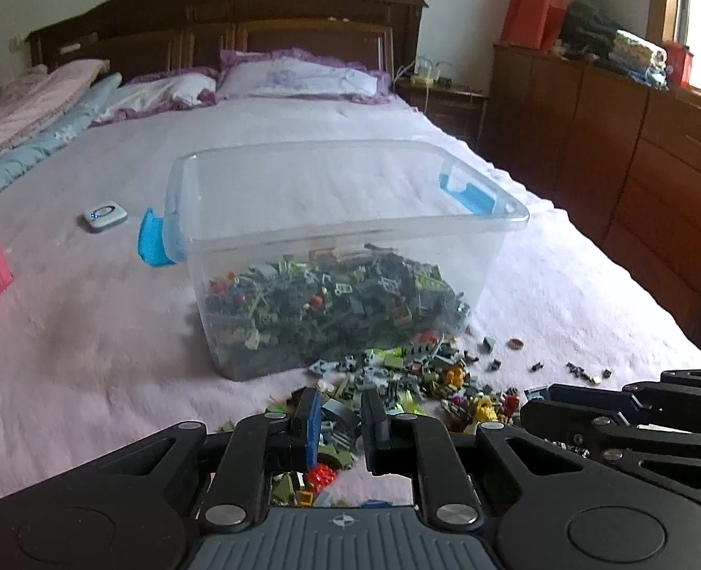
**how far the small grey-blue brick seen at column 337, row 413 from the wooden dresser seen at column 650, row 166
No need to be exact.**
Approximately 141cm

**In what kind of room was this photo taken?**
A bedroom

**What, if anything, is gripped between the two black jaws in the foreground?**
Nothing clearly gripped

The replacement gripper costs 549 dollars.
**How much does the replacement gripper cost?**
549 dollars

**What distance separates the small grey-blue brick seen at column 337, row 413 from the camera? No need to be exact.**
Approximately 28cm

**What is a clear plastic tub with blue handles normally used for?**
It is used for storing and carrying things.

